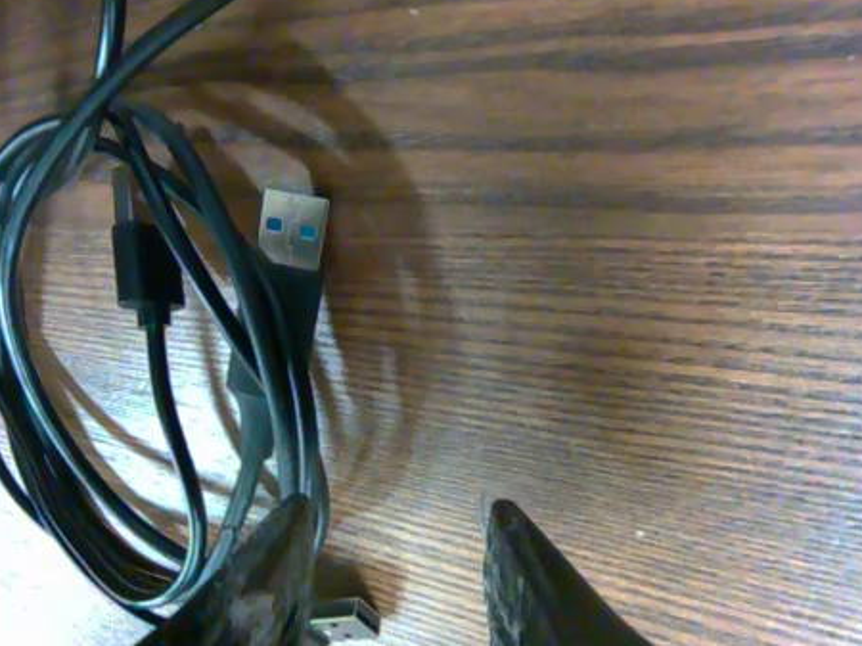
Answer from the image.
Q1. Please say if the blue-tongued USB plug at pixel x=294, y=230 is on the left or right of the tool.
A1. left

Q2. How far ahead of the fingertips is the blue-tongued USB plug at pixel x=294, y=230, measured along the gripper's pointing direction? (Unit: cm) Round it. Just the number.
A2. 4

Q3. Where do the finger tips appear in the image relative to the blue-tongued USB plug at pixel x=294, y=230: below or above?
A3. below

